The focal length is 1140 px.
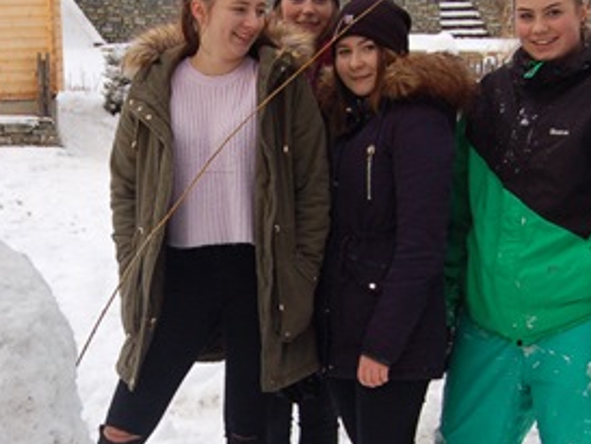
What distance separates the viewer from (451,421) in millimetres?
3813

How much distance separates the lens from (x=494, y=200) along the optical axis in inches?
144

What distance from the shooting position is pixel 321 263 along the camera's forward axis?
3.61 meters

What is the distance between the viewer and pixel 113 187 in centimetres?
368

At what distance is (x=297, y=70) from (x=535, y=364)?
1176 mm

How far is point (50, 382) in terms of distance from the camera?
261cm

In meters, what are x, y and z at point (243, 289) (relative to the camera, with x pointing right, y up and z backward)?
(-0.16, -0.21, -3.60)

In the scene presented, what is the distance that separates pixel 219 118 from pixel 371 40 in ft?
1.73

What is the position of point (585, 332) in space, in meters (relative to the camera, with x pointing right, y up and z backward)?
(0.87, -0.34, -3.52)

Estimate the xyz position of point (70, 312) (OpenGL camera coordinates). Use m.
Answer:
(-1.41, -0.57, -6.99)

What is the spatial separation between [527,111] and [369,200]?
0.56 meters

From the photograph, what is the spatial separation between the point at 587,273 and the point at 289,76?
42.7 inches

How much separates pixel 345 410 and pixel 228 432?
0.39m

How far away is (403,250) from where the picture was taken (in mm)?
3487

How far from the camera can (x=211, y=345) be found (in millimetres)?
3737

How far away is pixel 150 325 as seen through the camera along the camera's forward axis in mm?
3544

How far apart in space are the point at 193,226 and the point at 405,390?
838 mm

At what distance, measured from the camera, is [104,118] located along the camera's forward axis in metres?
16.6
